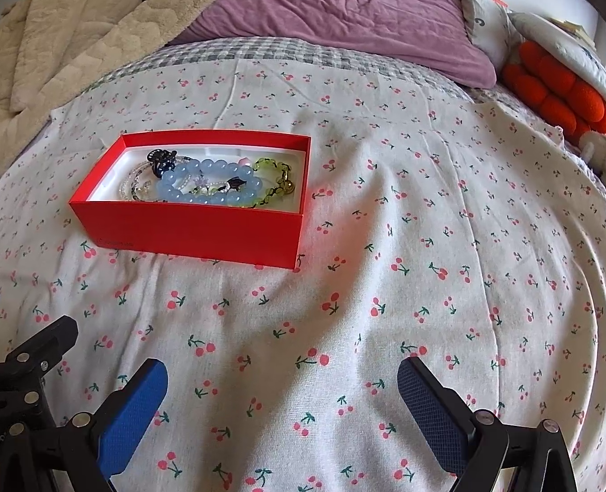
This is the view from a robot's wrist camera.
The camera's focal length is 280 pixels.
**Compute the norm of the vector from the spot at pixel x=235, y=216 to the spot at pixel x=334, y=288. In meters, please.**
Somewhere around 0.079 m.

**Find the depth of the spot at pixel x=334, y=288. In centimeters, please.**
About 18.1 cm from the camera.

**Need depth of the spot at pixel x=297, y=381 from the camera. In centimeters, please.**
It's roughly 13.3 cm from the lens.

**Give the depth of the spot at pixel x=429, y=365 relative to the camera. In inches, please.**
About 6.2 in from the camera.

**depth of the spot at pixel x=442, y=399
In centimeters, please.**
About 7.1 cm.

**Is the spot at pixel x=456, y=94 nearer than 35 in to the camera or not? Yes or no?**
Yes

